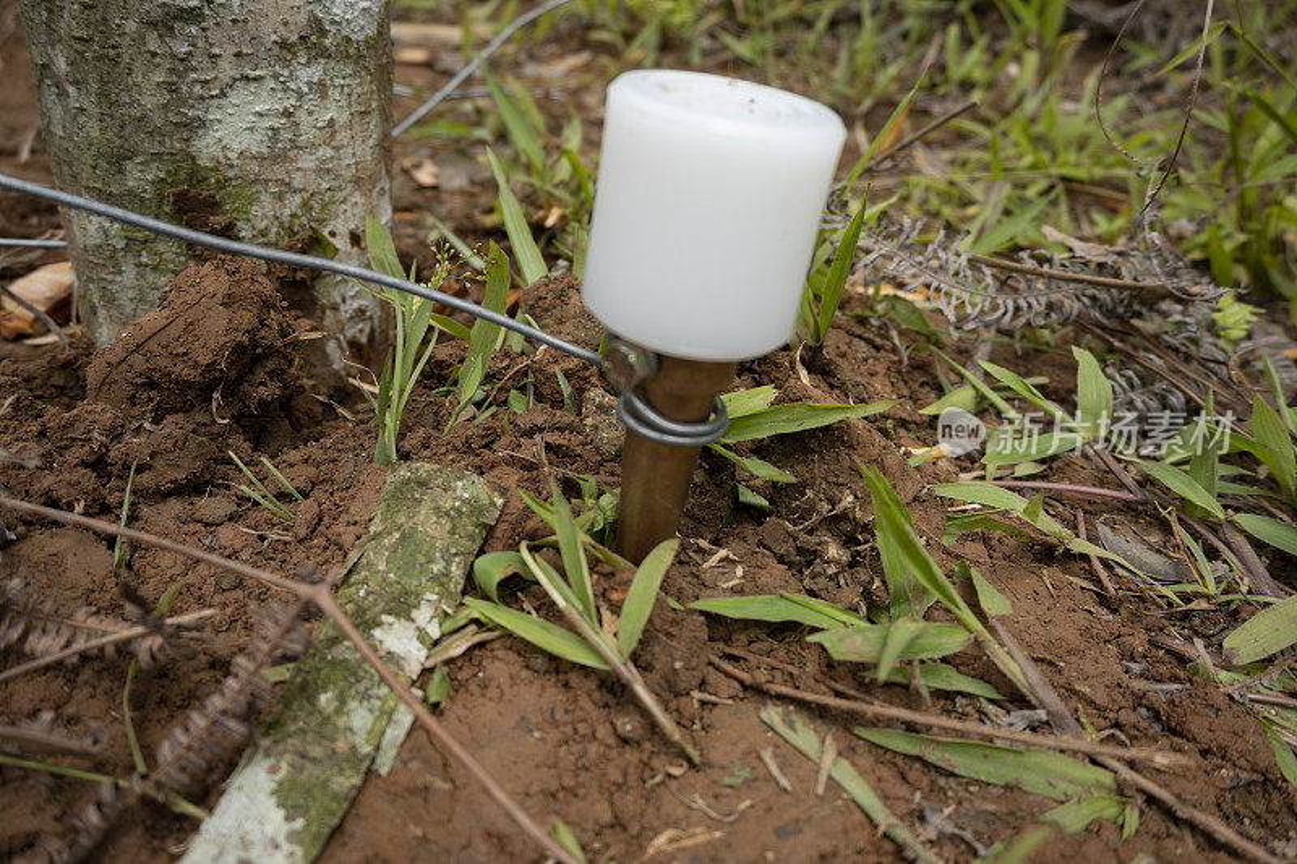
excess range of the clump of dirt seen at (203, 349) relative to the rusty metal rod seen at (665, 461) = 4.8 cm
the fallen branch seen at (952, 722) ↔ the spot at pixel (138, 466) distance = 22.5 cm
the wire loop depth = 30.4 cm
the spot at pixel (1184, 378) distance from viewpoint = 46.4 cm
distance the wire loop seen at (672, 428) to the clump of dirt seen at (203, 349) = 14.3 cm
measured depth of the fallen branch seen at (952, 722) = 31.7 cm
